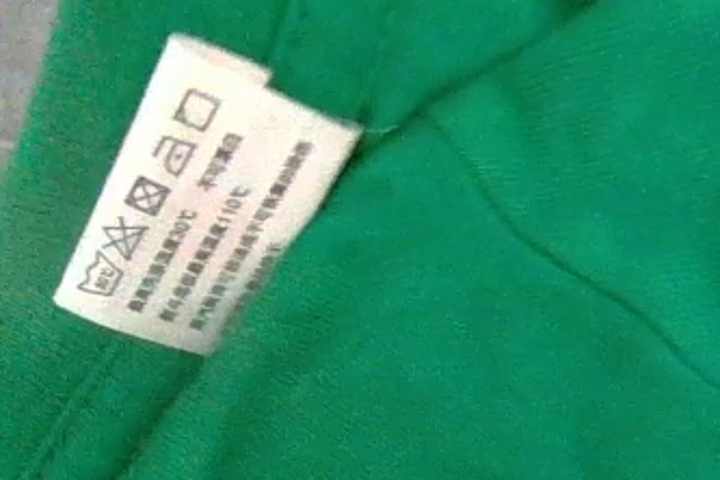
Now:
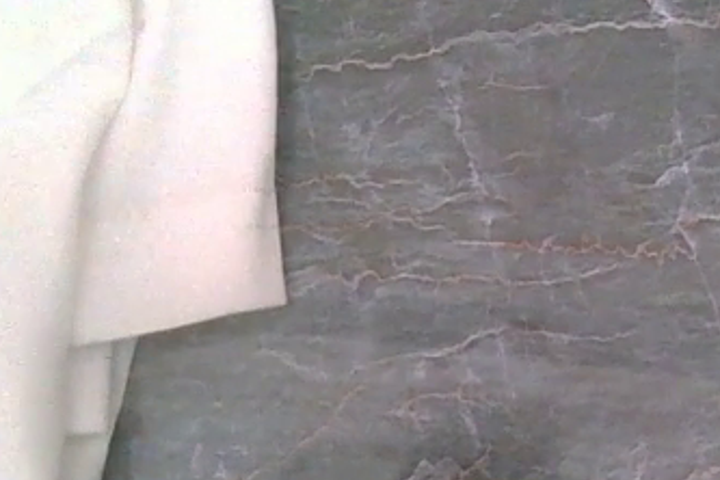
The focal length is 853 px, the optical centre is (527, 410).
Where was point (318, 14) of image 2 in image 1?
out of view
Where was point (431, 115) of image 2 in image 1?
out of view
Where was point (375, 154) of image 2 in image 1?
out of view
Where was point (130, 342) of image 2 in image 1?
out of view
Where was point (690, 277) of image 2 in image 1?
out of view
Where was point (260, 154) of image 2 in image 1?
out of view
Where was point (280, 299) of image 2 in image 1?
out of view
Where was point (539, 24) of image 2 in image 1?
out of view
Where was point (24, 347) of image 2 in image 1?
out of view
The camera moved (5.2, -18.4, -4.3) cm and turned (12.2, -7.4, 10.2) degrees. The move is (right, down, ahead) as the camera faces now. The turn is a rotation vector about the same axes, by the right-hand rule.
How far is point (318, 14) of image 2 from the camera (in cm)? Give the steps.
Same point in image 1: out of view, so can't triangulate
Depth by eye ≈ 16.2 cm
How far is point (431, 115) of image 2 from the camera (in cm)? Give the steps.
Same point in image 1: out of view, so can't triangulate
Depth by eye ≈ 16.3 cm
